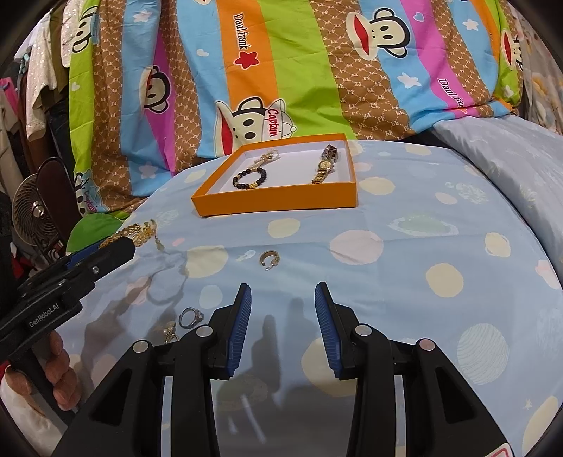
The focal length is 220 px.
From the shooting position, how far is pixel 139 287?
0.694 feet

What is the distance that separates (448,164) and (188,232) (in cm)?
41.1

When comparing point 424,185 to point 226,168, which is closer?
point 424,185

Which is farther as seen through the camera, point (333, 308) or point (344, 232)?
point (344, 232)

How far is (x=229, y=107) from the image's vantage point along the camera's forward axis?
0.474m

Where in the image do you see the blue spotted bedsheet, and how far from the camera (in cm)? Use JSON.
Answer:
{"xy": [404, 264], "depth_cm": 16.0}

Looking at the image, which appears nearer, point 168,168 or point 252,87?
point 252,87

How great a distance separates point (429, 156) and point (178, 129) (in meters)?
0.677

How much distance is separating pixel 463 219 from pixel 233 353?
0.807 feet

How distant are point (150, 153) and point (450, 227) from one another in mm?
752

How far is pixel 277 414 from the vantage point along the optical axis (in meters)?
0.099

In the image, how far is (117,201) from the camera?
1.776 feet

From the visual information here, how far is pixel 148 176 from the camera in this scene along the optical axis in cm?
59.0

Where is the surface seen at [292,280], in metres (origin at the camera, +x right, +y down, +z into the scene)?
(0.008, 0.036, 0.177)

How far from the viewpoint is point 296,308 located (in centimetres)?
15.6

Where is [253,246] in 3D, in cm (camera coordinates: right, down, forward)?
(-2.9, 1.0, 21.8)

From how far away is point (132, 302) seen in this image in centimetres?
19.6

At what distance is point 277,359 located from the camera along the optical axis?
0.129 meters
